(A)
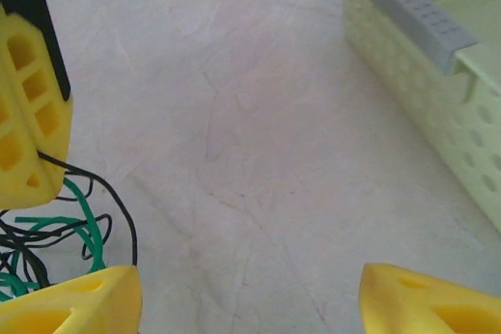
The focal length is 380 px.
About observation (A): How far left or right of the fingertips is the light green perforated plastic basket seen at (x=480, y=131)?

right by 97 millimetres

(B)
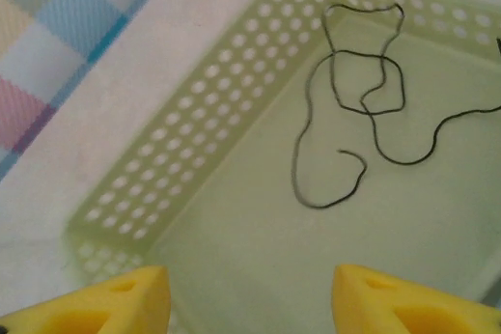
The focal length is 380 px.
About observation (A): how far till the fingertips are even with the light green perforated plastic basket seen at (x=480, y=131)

75 millimetres

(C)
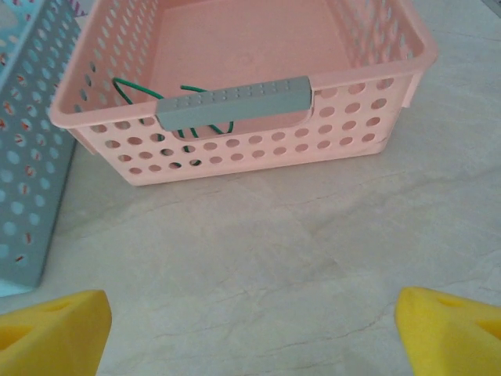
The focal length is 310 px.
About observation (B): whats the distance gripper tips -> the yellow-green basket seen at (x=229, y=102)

218 millimetres

